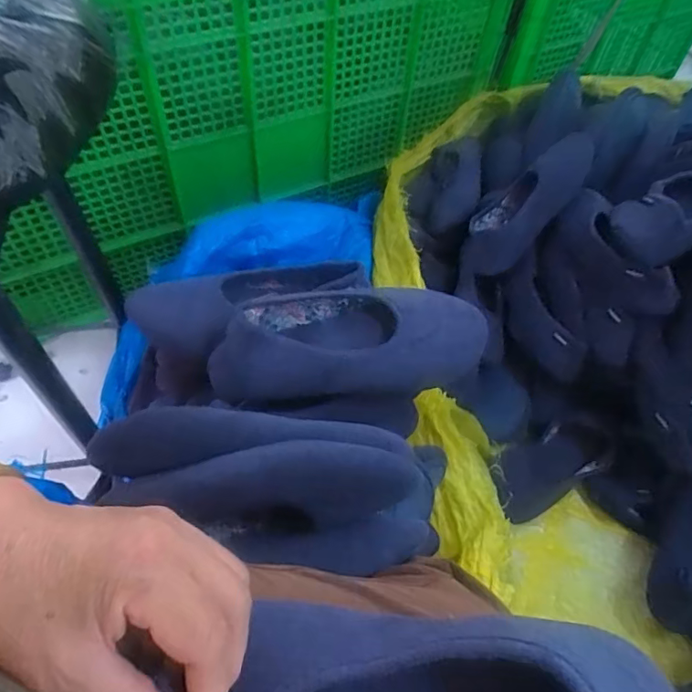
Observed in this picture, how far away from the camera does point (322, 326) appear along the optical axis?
50.6cm

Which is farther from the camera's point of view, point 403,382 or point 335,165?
point 335,165

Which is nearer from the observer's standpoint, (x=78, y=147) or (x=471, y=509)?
(x=78, y=147)

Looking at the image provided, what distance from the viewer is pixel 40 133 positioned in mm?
407

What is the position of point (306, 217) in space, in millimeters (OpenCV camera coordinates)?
(-61, -196, 812)

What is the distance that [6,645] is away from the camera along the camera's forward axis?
0.201 meters

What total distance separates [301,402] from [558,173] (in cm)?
59.4

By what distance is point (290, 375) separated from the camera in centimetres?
48.1

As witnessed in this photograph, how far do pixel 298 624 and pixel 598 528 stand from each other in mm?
691

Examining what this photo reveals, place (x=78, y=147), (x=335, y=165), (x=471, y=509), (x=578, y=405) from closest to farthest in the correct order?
(x=78, y=147) → (x=471, y=509) → (x=578, y=405) → (x=335, y=165)

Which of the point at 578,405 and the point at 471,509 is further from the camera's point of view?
the point at 578,405

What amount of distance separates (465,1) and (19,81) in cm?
76.7

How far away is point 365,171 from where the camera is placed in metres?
1.040

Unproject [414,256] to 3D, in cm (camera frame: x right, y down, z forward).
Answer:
(10.2, -13.2, 78.7)

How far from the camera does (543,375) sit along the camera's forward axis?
82.9 centimetres

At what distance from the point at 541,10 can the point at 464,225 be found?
19.21 inches

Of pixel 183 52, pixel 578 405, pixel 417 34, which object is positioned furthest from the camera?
pixel 417 34

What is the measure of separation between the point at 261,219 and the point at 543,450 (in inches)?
21.56

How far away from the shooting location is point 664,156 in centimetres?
98.6

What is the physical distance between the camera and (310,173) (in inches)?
44.12

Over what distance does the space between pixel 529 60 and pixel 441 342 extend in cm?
88.4

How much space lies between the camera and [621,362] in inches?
30.03

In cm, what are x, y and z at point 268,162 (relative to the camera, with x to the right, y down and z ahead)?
(-15.3, -36.3, 105.3)
